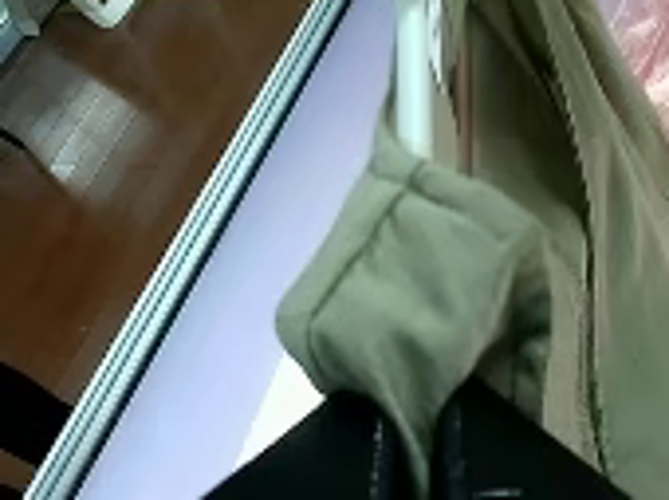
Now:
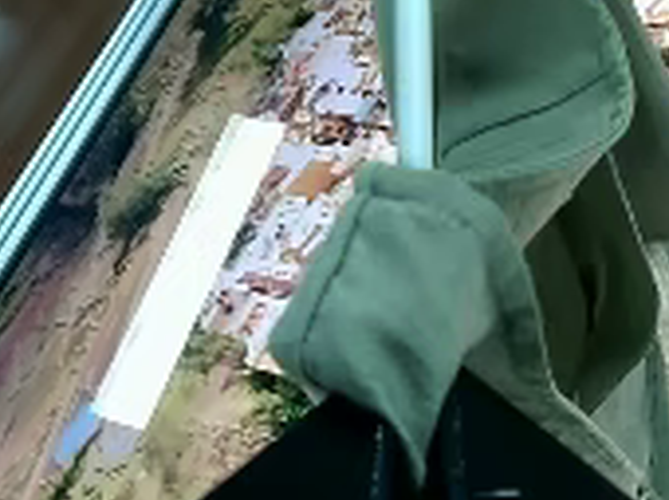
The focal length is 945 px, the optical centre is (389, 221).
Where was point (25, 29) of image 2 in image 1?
[162, 124]
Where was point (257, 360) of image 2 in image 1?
hidden
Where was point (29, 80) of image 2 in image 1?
[166, 171]
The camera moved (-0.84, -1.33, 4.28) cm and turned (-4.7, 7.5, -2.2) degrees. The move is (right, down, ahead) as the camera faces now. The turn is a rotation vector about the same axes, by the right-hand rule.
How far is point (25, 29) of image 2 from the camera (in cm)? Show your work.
In image 1: (162, 124)
Lens distortion: small
Corrected for the turn = (162, 124) rotated by (4.7, -7.5, 2.2) degrees = (28, 27)
Parallax in x = 28 − 25 = 3 px, too small to triangulate
Depth ≈ 279.2 cm
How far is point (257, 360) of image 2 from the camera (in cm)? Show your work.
In image 1: hidden, so can't triangulate
Depth ≈ 76.7 cm
